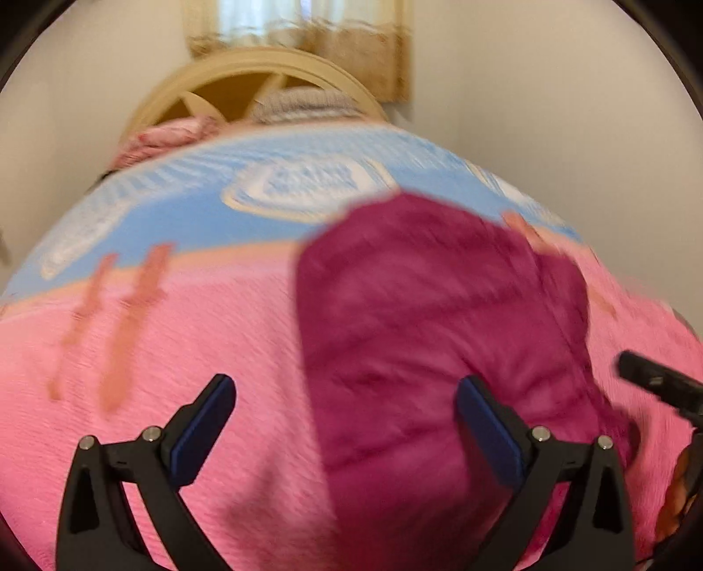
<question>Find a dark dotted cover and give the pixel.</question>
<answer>I can't find the dark dotted cover in this picture.</answer>
<question>What's the distance from my viewpoint to the beige headboard at 263,84? Use meters.</question>
<answer>1.166 metres</answer>
<question>depth from camera for the striped pillow
Use meters.</question>
<answer>1.119 metres</answer>
